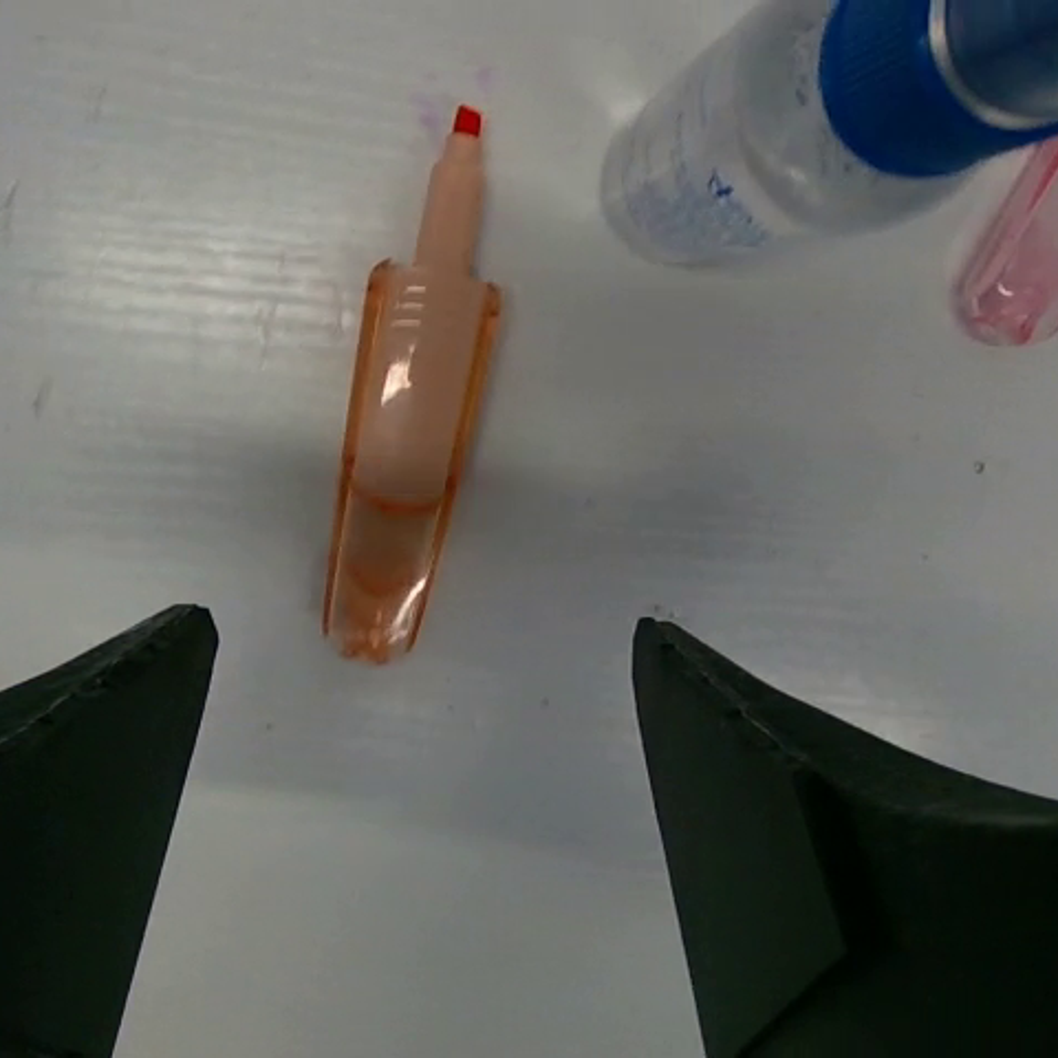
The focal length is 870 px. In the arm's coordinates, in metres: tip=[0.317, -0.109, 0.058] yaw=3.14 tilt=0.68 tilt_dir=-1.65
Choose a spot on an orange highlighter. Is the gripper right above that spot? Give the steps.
Orange highlighter: at (411, 472)
Where the gripper would land: (413, 582)
Offset right in the image ~ -0.001 m
Offset up in the image ~ 0.024 m
Image right, in the arm's axes = (cos(yaw), sin(yaw)) = (cos(3.14), sin(3.14)) = (-1.000, 0.002)
Image up, in the arm's axes = (-sin(yaw), cos(yaw)) = (-0.002, -1.000)
Move = offset right * image right + offset up * image up = -0.001 * (-1.000, 0.002) + 0.024 * (-0.002, -1.000) = (0.001, -0.024) m
Target = tip + move = (0.317, -0.109) + (0.001, -0.024) = (0.318, -0.133) m
Length of the move = sqrt(0.001**2 + (-0.024)**2) = 0.024 m
Lined up (within 0.02 m)? 0.024 >= 0.02, so no
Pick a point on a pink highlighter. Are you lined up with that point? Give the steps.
Pink highlighter: at (1056, 230)
Where the gripper would land: (413, 582)
Offset right in the image ~ 0.130 m
Offset up in the image ~ 0.073 m
Image right, in the arm's axes = (cos(yaw), sin(yaw)) = (cos(3.14), sin(3.14)) = (-1.000, 0.002)
Image up, in the arm's axes = (-sin(yaw), cos(yaw)) = (-0.002, -1.000)
Move = offset right * image right + offset up * image up = 0.130 * (-1.000, 0.002) + 0.073 * (-0.002, -1.000) = (-0.130, -0.073) m
Target = tip + move = (0.317, -0.109) + (-0.130, -0.073) = (0.187, -0.182) m
Length of the move = sqrt((-0.130)**2 + (-0.073)**2) = 0.149 m
Lined up (within 0.02 m)? 0.149 >= 0.02, so no
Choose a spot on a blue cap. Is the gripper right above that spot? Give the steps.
Blue cap: at (882, 89)
Where the gripper would land: (413, 582)
Offset right in the image ~ 0.044 m
Offset up in the image ~ 0.072 m
Image right, in the arm's axes = (cos(yaw), sin(yaw)) = (cos(3.14), sin(3.14)) = (-1.000, 0.002)
Image up, in the arm's axes = (-sin(yaw), cos(yaw)) = (-0.002, -1.000)
Move = offset right * image right + offset up * image up = 0.044 * (-1.000, 0.002) + 0.072 * (-0.002, -1.000) = (-0.044, -0.072) m
Target = tip + move = (0.317, -0.109) + (-0.044, -0.072) = (0.273, -0.181) m
Length of the move = sqrt((-0.044)**2 + (-0.072)**2) = 0.084 m
Lined up (within 0.02 m)? 0.084 >= 0.02, so no
